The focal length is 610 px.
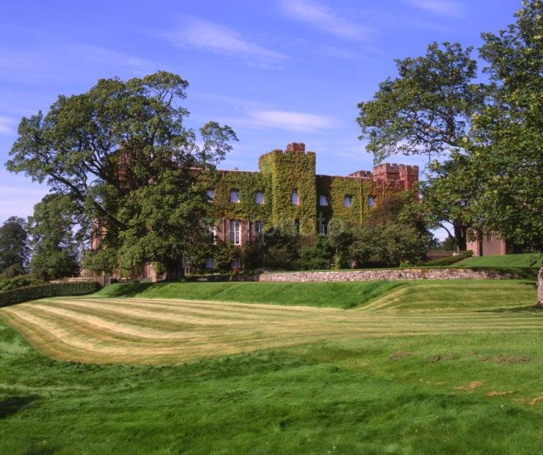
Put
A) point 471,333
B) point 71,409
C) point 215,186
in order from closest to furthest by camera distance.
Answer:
1. point 71,409
2. point 471,333
3. point 215,186

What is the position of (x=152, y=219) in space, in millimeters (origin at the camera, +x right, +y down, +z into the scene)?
(-7969, -567, 40844)

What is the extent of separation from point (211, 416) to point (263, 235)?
46927 mm

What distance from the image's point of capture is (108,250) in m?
43.2

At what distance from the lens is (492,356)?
10.4m

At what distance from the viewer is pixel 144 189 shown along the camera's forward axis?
140 feet

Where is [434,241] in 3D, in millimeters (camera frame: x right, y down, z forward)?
(18681, 1645, 69812)

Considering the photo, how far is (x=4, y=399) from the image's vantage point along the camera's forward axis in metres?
12.4

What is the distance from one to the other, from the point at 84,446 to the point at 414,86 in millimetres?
23560

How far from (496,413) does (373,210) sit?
54.3 metres

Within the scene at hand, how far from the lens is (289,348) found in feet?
45.8

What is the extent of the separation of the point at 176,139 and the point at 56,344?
24.5 meters

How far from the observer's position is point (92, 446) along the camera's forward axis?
8750 mm

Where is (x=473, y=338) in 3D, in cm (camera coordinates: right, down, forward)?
(415, 228, 1248)

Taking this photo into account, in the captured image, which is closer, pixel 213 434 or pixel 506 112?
pixel 213 434

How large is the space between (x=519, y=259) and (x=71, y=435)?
38.7 meters

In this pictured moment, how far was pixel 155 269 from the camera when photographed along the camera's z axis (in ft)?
164

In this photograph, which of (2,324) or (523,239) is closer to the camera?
(523,239)

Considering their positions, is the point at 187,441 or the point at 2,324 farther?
the point at 2,324

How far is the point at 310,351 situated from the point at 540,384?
543cm

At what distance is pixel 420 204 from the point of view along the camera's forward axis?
23.9 metres

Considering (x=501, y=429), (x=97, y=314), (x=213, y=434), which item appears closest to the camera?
(x=501, y=429)

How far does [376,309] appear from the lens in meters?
24.3
